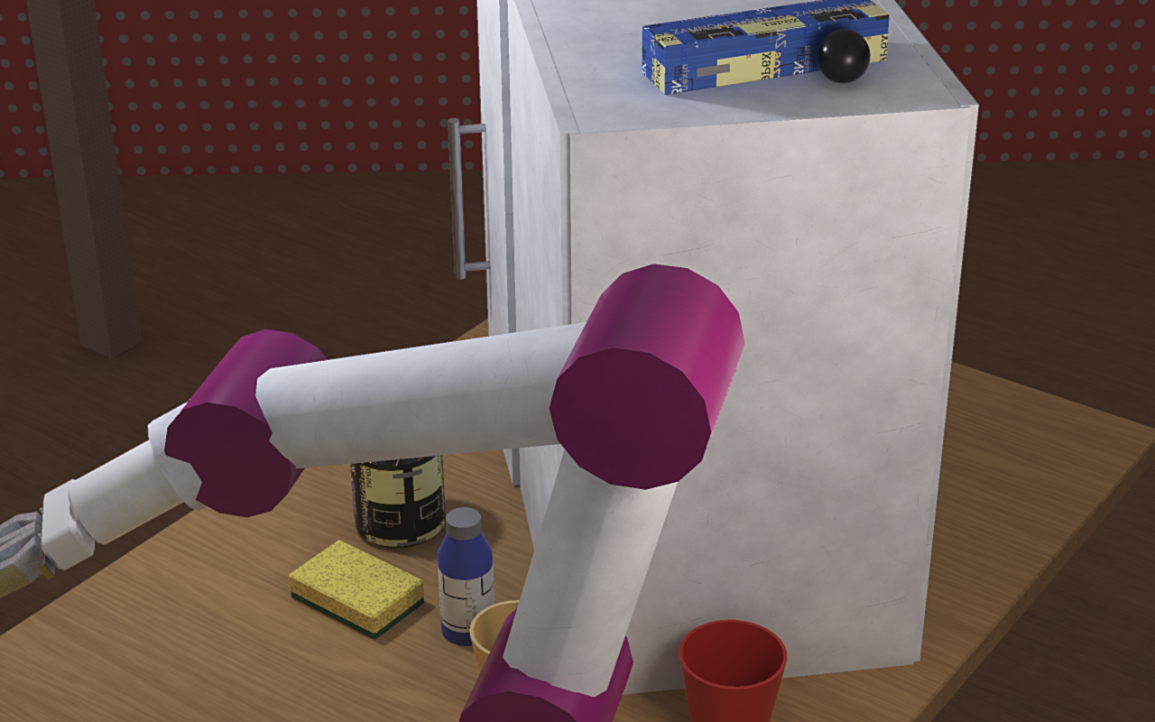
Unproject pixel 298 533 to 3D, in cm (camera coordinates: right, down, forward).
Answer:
(-26.5, 16.4, 187.4)

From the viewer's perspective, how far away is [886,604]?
1.665 meters

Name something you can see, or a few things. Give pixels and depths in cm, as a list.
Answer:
- box [754, 43]: 146.5 cm
- ball [843, 56]: 145.0 cm

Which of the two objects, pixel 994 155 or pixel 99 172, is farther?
pixel 994 155

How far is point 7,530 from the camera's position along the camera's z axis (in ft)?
4.967

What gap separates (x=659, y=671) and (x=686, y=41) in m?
0.542

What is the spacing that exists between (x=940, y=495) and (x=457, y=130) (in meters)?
0.585

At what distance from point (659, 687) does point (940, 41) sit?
121.46 inches

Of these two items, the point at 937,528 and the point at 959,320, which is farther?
the point at 959,320

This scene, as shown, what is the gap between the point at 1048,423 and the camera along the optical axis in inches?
79.93

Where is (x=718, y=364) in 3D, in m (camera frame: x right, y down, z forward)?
(0.086, 0.002, 1.195)

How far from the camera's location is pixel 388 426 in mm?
1334

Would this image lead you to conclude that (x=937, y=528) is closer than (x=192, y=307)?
Yes

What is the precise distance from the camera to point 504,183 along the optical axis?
1768 millimetres

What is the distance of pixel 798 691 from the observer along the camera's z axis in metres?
1.674

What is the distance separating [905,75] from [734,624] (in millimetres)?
470

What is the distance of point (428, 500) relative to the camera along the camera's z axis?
1.833m

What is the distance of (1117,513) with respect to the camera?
3427mm
